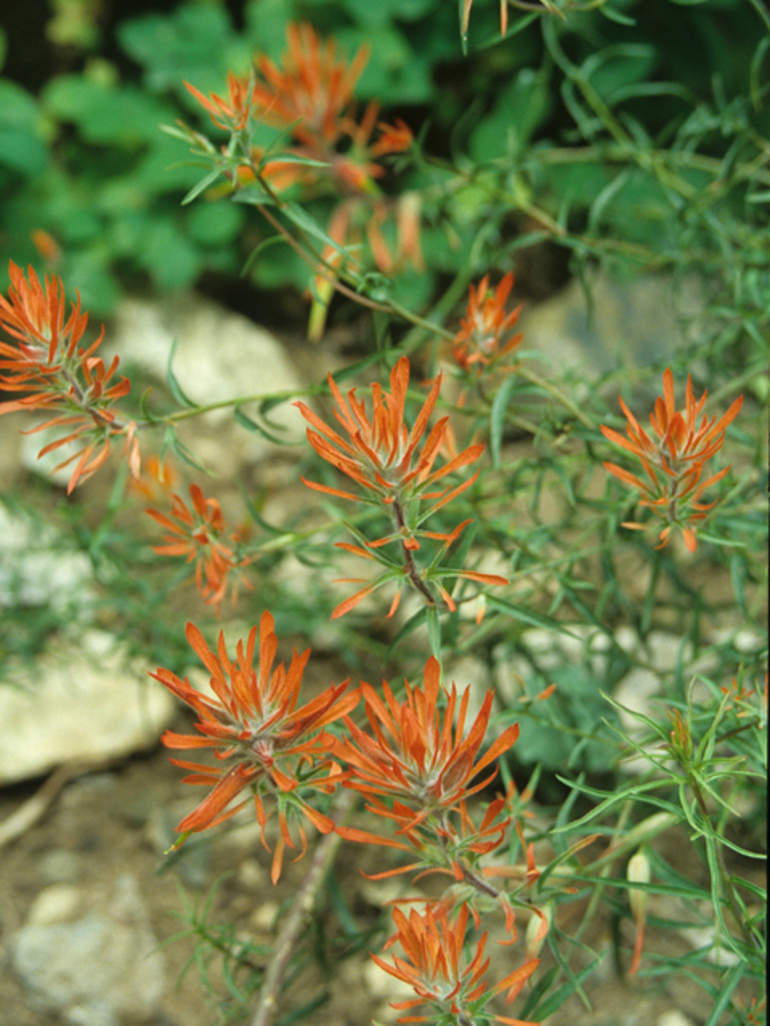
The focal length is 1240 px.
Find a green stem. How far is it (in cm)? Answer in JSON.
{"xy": [722, 866], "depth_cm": 30.4}
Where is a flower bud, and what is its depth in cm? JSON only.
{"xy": [637, 903], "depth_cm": 33.6}
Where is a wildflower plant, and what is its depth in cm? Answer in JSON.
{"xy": [674, 459], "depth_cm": 28.7}
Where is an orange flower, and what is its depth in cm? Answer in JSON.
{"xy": [259, 735], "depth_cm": 27.2}
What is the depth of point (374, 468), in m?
0.267
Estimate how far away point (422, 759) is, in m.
0.271
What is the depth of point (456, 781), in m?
0.278
